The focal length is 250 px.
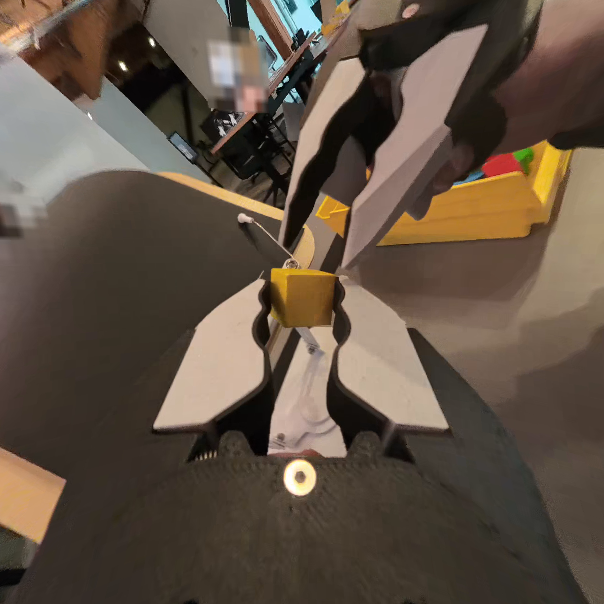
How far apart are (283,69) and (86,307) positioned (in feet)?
8.665

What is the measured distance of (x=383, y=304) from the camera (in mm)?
105

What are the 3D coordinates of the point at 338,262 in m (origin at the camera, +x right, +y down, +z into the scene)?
(0.073, -0.078, 0.503)

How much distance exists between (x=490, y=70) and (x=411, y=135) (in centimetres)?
3.0

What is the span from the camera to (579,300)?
0.236 metres

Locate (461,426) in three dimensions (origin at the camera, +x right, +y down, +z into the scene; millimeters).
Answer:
(39, 30, 61)

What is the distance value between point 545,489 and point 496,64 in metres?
0.270

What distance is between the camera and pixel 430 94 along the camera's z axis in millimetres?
100

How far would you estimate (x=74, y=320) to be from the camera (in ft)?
0.770

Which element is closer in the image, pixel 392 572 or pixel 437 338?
pixel 392 572

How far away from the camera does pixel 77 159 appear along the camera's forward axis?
3.433 metres

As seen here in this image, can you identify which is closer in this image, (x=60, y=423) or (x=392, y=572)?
(x=392, y=572)

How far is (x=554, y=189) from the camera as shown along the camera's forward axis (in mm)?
266

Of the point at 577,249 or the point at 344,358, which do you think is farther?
the point at 577,249

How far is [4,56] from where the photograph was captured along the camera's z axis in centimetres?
292.8

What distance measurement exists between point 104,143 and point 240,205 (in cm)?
483.1

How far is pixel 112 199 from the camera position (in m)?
0.299
